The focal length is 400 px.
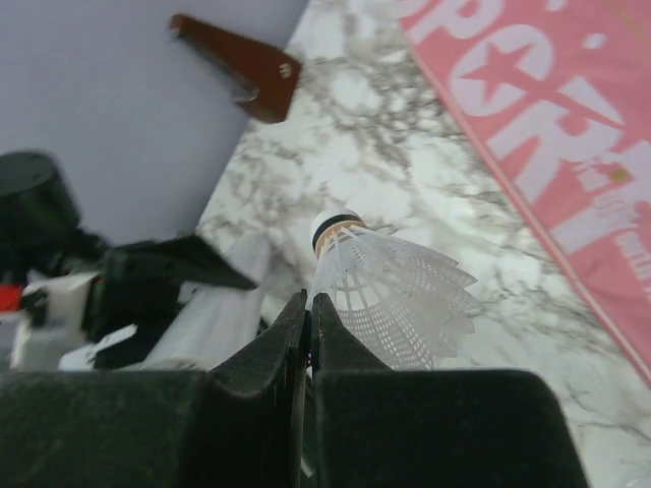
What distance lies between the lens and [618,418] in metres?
0.316

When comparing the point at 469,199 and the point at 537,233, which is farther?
the point at 469,199

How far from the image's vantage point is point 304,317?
0.113 m

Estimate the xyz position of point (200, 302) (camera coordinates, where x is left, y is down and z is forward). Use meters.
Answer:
(0.106, 0.047, 0.332)

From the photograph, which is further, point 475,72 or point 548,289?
point 475,72

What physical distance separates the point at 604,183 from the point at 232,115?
61.3 cm

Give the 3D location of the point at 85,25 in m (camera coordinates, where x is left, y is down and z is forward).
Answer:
(0.342, -0.311, 0.556)

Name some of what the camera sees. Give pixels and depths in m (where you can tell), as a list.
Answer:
- brown box (249,66): 0.596 m
- shuttlecock (397,290)

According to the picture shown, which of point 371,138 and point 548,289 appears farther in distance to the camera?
point 371,138

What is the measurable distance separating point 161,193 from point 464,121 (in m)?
0.558

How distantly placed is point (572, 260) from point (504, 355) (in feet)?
0.353

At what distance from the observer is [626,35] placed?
0.353 m

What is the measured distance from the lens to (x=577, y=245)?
1.131ft

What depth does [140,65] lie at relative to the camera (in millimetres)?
620

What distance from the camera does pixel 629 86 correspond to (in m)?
0.344

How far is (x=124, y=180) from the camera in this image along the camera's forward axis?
0.695 m

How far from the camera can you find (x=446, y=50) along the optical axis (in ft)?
1.505

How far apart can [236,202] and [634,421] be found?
0.604 meters
